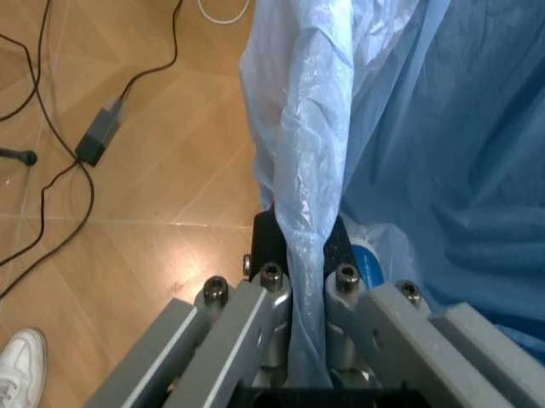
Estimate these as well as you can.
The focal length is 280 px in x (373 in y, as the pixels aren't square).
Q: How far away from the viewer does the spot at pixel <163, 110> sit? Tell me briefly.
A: Close to 0.871 m.
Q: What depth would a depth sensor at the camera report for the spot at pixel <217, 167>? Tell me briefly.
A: The spot at pixel <217, 167> sits about 0.856 m away.
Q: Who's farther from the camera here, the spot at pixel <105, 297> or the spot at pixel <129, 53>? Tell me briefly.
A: I think the spot at pixel <129, 53>.
